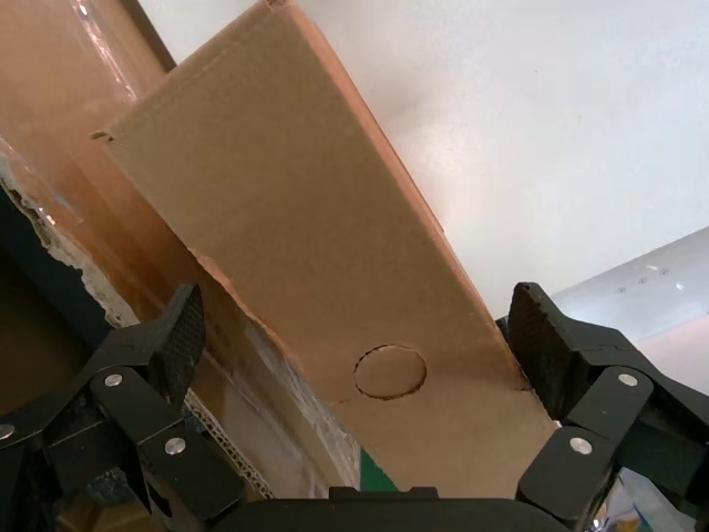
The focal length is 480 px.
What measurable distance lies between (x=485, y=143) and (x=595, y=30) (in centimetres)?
8.3

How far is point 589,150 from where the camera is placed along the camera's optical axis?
32.6cm

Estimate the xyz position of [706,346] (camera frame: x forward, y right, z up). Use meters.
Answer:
(0.882, 0.611, -0.141)

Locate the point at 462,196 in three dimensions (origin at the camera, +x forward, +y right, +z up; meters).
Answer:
(0.336, 0.073, 0.047)

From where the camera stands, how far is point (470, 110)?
30.1cm

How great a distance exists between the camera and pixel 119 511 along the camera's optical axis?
1.392 feet

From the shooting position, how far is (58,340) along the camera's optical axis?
0.441m

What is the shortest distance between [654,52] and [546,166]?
0.275 feet

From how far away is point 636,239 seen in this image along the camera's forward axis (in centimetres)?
37.4

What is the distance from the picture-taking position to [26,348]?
0.410 m

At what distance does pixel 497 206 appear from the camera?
1.124ft

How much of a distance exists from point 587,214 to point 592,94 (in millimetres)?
87

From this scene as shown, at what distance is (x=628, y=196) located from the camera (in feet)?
1.152

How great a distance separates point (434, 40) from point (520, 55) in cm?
5.2

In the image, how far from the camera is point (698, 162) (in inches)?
13.47

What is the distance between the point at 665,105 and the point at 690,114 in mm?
21

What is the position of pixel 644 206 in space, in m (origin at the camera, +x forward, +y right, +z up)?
(0.358, 0.205, 0.042)

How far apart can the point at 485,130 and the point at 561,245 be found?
0.380 ft
